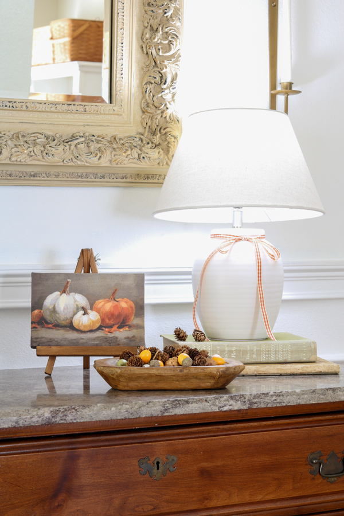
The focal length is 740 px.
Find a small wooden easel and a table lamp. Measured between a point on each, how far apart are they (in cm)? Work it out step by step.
Small wooden easel: at (81, 350), depth: about 156.8 cm
Table lamp: at (237, 194), depth: about 150.3 cm
Gap in the image plane: about 45.8 cm
Depth gap = 156.8 - 150.3 = 6.5 cm
Distance = sqrt(gap in the image plane^2 + depth gap^2) = sqrt(45.8^2 + 6.5^2) = 46.3 cm
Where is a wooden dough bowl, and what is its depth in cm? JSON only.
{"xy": [167, 375], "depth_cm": 141.3}
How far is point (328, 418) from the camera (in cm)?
147.1
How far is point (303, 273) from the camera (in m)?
1.976
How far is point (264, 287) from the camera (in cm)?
158.1
